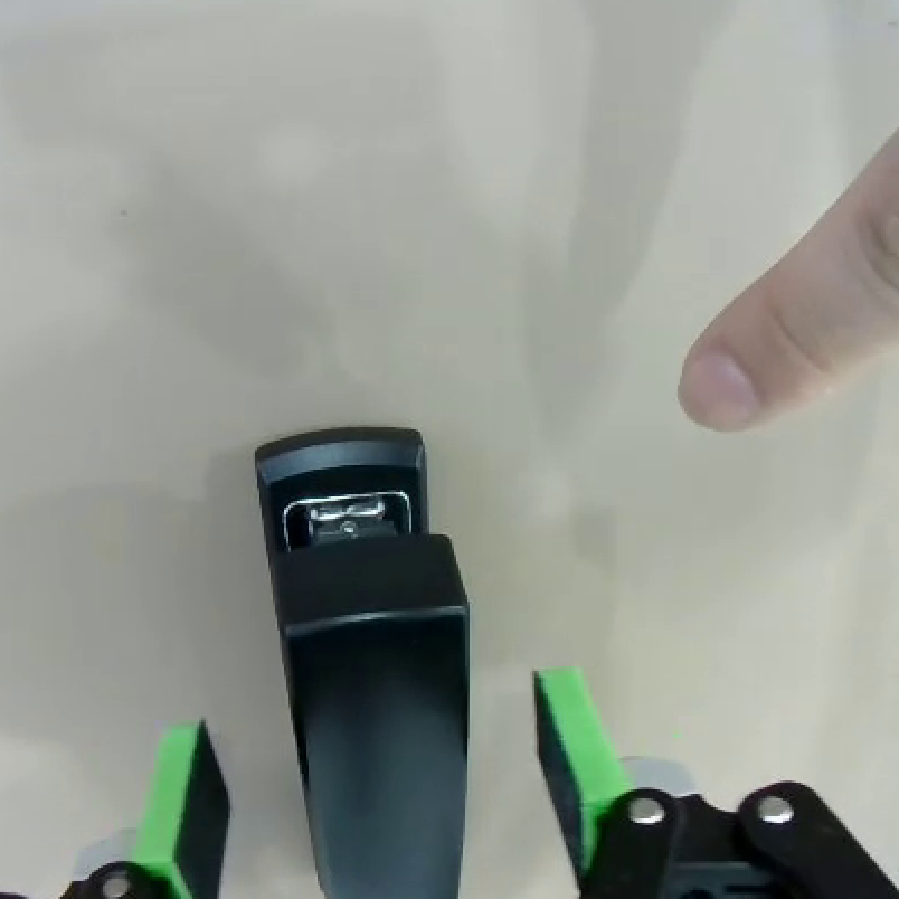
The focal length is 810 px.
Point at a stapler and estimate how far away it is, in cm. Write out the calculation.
Location: (363, 714)
Opposite edges: (288, 702), (468, 676)
Apparent span = √((468 − 288)² + (702 − 676)²) = 182 px
Real span ≈ 2.8 cm
Distance from the camera = focal length × real span / apparent span = 810 × 2.8 / 182 = 12.5 cm
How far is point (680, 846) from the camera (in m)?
0.096
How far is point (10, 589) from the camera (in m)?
0.141
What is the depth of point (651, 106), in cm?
13.7
